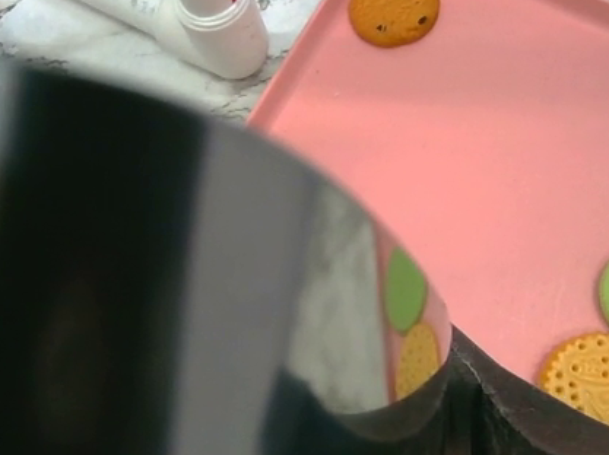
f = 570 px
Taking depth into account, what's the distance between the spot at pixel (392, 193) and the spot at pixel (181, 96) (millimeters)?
116 mm.
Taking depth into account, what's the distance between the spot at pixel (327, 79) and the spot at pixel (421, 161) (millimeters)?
61 mm.
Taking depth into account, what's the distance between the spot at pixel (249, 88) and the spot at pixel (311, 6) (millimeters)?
54 mm.
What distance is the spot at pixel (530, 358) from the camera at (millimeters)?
227 mm.
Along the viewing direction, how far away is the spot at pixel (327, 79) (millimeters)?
279 mm.
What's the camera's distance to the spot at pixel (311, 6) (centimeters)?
29.7 cm.
